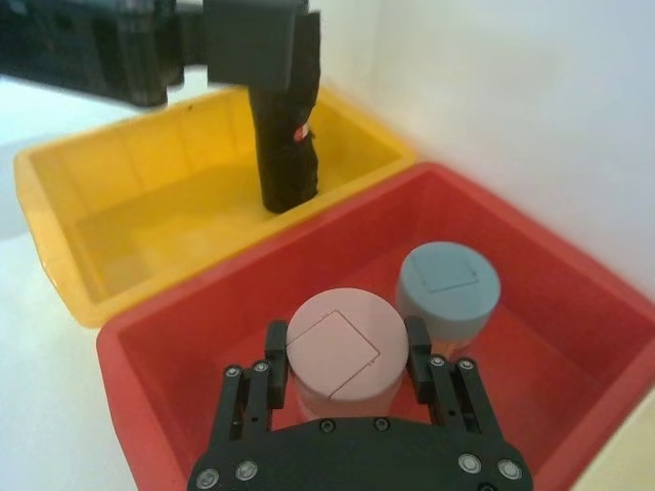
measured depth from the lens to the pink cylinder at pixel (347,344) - 17.1 cm
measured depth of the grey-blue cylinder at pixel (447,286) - 20.1 cm
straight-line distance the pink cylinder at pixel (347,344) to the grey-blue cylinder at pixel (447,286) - 6.3 cm
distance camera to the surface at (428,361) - 15.5 cm
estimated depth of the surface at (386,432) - 11.0 cm
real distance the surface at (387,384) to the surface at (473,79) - 20.4 cm
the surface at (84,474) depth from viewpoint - 21.8 cm
